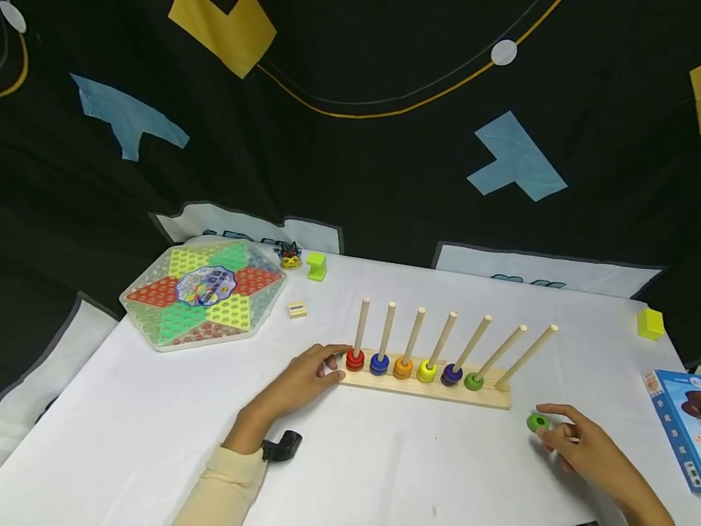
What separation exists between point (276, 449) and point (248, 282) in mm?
335

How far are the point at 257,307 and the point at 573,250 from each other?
1.900 ft

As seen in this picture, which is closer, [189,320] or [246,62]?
[246,62]

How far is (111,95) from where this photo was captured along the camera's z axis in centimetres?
49.9

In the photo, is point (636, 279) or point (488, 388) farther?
point (636, 279)

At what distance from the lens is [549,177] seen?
49.9 centimetres

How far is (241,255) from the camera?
2.429 ft

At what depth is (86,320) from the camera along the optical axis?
1.899 feet

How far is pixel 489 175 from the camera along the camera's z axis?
0.518 m

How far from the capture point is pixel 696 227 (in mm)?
538

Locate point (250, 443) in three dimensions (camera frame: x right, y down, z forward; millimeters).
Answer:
(-120, 243, 439)

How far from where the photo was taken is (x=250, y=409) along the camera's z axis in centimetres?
47.5

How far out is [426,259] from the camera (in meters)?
0.726

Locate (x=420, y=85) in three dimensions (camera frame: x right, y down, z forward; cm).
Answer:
(8.5, -23.9, 42.4)

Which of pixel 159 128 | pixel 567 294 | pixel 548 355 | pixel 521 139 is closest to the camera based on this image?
pixel 521 139

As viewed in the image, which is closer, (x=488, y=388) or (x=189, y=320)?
(x=488, y=388)

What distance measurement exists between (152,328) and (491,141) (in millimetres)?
625

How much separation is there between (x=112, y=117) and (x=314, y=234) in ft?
1.231

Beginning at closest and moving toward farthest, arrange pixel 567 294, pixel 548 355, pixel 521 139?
pixel 521 139 < pixel 548 355 < pixel 567 294

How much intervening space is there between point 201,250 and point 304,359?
0.364 metres

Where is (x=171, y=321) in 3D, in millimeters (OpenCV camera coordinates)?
(-303, 112, 629)

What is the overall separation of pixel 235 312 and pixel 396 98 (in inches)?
18.22

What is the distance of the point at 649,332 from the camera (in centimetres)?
62.4
